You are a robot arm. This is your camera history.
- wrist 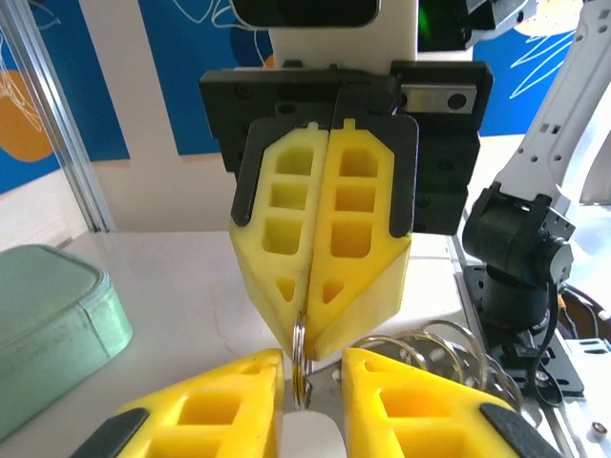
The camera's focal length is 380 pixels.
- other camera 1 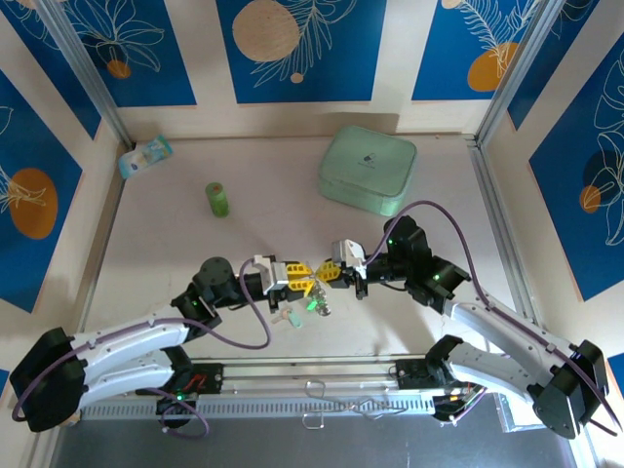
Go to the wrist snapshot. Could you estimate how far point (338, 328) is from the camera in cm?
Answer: 9.2
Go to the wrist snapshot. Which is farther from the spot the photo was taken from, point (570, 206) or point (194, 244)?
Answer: point (194, 244)
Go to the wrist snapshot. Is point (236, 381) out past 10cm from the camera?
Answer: no
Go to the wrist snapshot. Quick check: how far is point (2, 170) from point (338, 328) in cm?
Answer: 78.7
